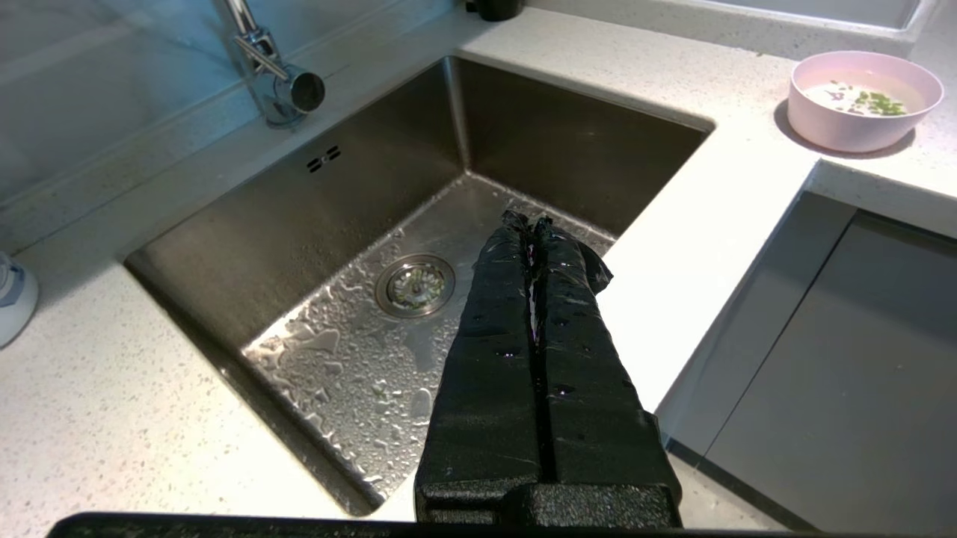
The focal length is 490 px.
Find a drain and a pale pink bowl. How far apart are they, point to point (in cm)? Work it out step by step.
Drain: at (416, 281), depth ~ 71.8 cm
Pale pink bowl: at (852, 133), depth ~ 44.4 cm
Gap across the image ~ 45.9 cm
Depth gap = 71.8 - 44.4 = 27.4 cm
Straight-line distance = sqrt(gap across the image**2 + depth gap**2) = sqrt(45.9**2 + 27.4**2) = 53.5 cm
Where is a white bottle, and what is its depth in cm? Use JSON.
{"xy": [18, 282], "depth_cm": 43.4}
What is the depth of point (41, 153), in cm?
49.3
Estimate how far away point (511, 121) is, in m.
0.727
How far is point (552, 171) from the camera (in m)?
0.734
